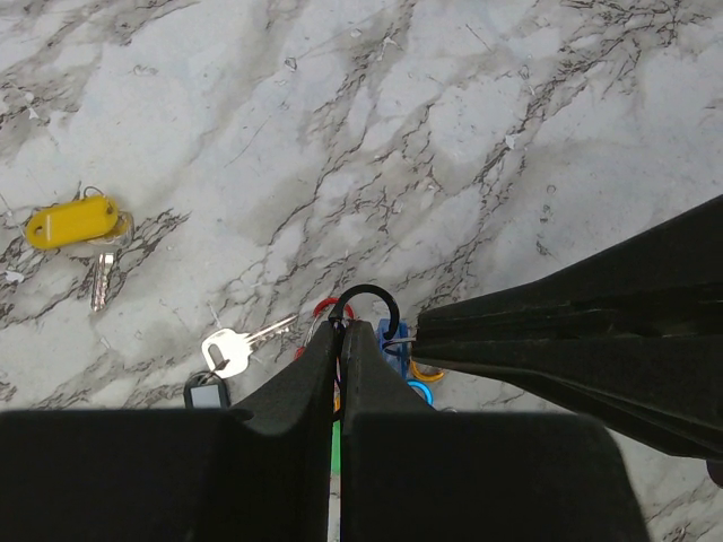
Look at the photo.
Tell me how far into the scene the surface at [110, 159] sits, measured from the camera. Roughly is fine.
9 inches

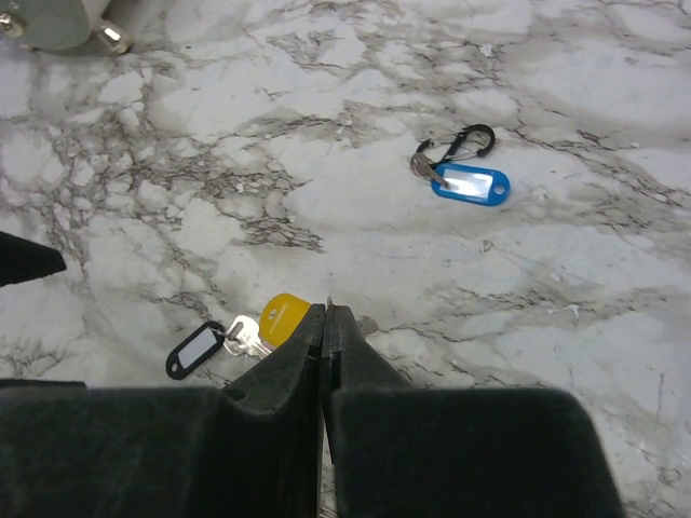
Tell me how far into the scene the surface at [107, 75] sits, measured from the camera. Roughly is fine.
17 inches

